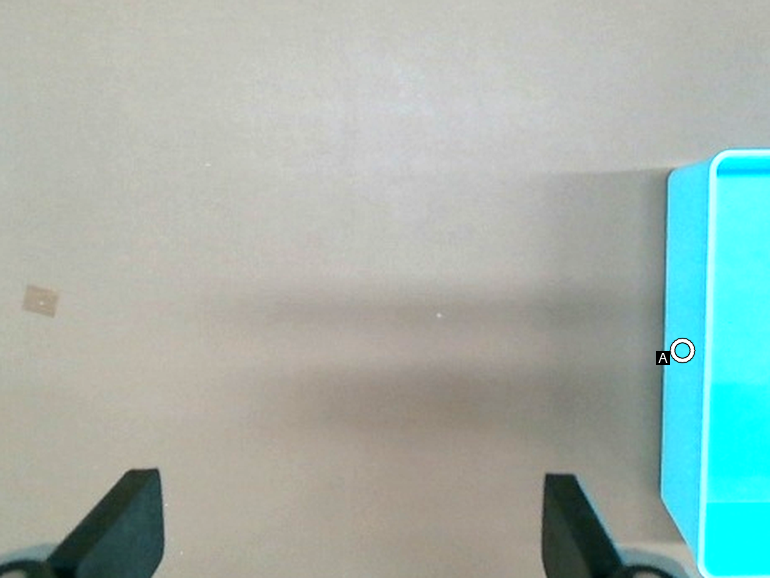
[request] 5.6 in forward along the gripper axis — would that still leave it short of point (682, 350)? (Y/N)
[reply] Y
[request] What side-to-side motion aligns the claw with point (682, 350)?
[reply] 9.4 in right
